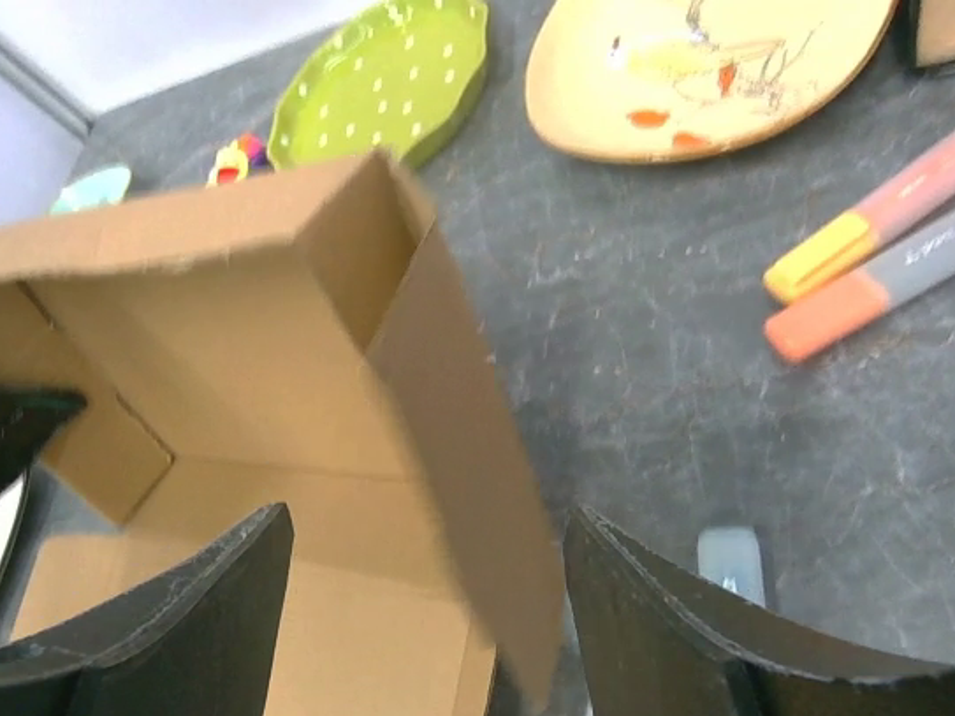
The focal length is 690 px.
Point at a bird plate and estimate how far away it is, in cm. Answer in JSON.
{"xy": [635, 80], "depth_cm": 40.0}
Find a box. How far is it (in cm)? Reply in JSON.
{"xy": [268, 338], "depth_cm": 31.7}
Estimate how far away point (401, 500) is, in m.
0.37
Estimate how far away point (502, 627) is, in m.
0.25
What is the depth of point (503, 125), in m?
0.45
